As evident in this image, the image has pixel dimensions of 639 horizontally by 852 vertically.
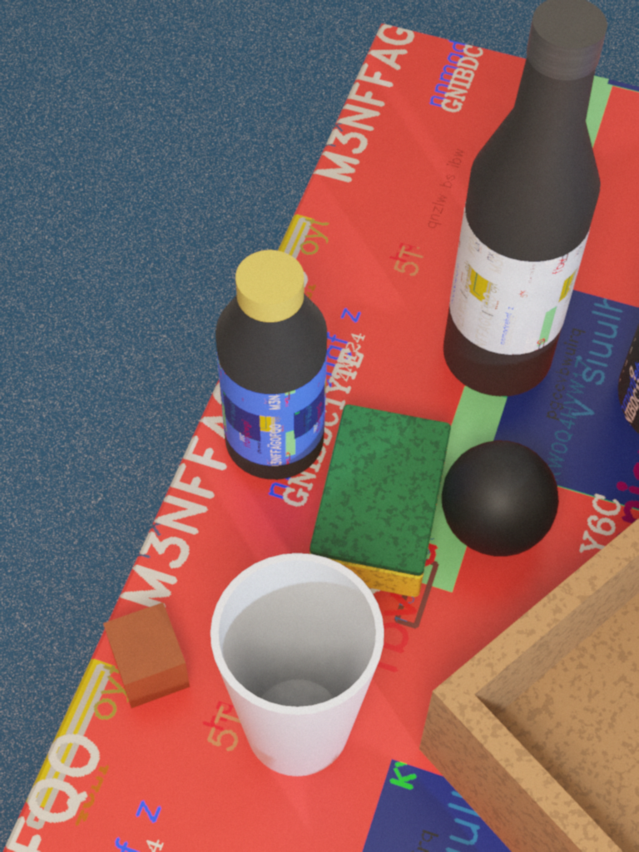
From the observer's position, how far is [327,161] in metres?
0.81

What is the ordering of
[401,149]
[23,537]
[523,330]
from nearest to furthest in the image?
[523,330] < [401,149] < [23,537]

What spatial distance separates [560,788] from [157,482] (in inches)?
39.09

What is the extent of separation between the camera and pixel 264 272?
1.954ft

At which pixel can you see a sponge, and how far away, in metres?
(382,497), 0.657 metres

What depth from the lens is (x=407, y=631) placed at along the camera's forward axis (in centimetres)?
65.3

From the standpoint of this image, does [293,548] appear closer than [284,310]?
No

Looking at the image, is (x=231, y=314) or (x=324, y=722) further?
(x=231, y=314)

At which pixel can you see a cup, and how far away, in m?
(297,657), 0.618 m

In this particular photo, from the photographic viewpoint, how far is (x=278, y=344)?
1.991ft

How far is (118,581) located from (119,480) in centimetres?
12.2

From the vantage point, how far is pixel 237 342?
0.61 m

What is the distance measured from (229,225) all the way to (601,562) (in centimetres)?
115.7

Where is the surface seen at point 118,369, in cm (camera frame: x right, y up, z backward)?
(-23.3, 6.6, -156.7)

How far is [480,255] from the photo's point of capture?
25.17 inches

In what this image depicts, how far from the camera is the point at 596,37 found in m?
0.54

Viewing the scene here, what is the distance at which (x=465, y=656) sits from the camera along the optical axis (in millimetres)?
647

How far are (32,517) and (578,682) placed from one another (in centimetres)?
93.4

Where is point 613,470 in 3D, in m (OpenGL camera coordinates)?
(0.152, -0.023, -0.702)
